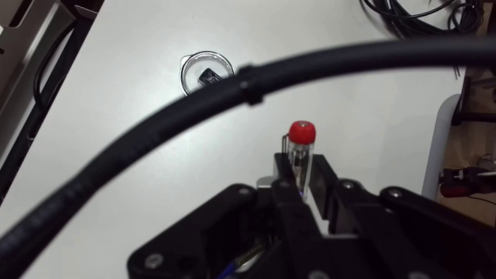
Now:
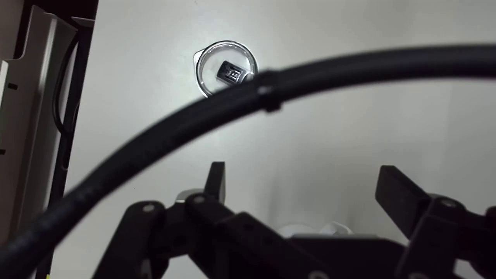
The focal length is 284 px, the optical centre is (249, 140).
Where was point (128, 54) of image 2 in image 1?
[123, 44]
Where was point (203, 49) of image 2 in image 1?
[190, 55]
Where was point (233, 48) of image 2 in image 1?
[216, 59]
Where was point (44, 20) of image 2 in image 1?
[47, 2]
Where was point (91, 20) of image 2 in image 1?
[92, 12]
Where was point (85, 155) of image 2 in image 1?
[58, 124]
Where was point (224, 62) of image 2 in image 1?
[207, 69]
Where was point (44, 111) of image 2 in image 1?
[23, 82]
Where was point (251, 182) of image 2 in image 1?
[210, 175]
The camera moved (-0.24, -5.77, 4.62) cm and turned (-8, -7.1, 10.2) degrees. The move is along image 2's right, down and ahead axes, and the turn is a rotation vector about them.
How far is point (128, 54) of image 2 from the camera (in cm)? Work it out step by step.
Same point in image 1: (123, 44)
Lens distortion: small
With the camera's turn undone = (123, 44) rotated by (8, 7.1, -10.2) degrees = (139, 25)
Parallax in y = 25 − 54 = -29 px
Pixels from centre = 25 − 140 = -115 px
Depth = (focal length × move down − pixels from centre × move ahead) / parallax = (284 × (-5.77) − (-115) × 4.62) / (-29) = (-1638.68 − (-531.3)) / (-29) = -1107.38 / (-29) = 38.2 cm
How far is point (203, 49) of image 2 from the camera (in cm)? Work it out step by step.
Same point in image 1: (190, 55)
Lens distortion: small
With the camera's turn undone = (190, 55) rotated by (8, 7.1, -10.2) degrees = (206, 21)
Parallax in y = 21 − 49 = -28 px
Pixels from centre = 21 − 140 = -119 px
Depth = (focal length × move down − pixels from centre × move ahead) / parallax = (284 × (-5.77) − (-119) × 4.62) / (-28) = (-1638.68 − (-549.78)) / (-28) = -1088.9 / (-28) = 38.9 cm
